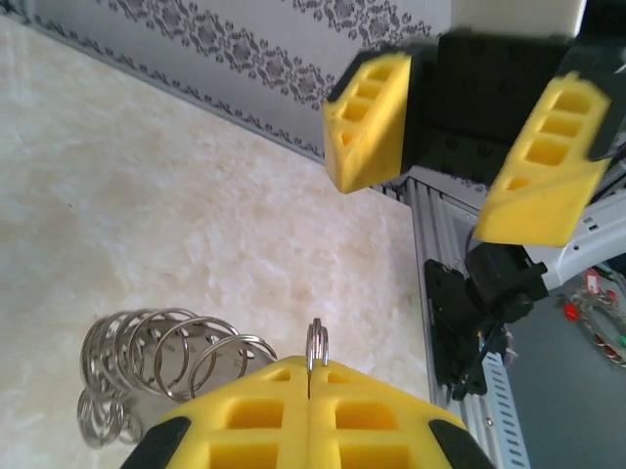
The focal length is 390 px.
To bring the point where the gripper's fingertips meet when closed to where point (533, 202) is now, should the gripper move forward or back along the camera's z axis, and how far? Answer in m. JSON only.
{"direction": "forward", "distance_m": 0.024}

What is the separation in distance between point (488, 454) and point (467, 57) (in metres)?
0.430

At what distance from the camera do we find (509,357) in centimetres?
54.1

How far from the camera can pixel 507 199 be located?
11.7 cm

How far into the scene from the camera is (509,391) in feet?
1.635

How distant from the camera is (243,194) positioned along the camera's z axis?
522 millimetres

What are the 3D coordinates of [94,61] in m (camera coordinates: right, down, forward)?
(-0.316, -0.264, 0.568)

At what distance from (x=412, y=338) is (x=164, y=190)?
358 millimetres

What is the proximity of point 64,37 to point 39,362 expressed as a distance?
0.570m

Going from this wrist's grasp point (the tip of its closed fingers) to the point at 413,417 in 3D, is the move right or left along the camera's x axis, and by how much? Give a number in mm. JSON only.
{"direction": "right", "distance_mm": 17}

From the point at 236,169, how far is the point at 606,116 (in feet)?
1.556

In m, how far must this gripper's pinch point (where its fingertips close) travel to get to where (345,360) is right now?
0.347

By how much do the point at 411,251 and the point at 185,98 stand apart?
443mm

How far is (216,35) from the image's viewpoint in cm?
61.6

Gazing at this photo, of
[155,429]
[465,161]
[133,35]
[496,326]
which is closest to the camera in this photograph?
[155,429]

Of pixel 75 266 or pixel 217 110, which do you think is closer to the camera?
pixel 75 266

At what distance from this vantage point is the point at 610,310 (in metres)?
0.738

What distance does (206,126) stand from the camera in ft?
1.909

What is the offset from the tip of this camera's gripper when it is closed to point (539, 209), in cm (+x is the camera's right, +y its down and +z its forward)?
(7.2, -4.3, 2.5)

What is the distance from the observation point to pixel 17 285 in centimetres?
32.9

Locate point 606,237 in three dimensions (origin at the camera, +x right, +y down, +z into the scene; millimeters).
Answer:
(309, 0, 391)

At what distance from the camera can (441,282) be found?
56.3 cm

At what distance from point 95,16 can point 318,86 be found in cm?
37.9

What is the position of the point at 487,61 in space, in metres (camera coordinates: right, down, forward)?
(0.078, -0.076, 0.164)

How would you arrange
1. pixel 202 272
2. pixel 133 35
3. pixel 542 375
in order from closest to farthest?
pixel 202 272, pixel 542 375, pixel 133 35

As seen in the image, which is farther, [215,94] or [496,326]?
[215,94]

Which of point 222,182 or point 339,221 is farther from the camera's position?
point 339,221
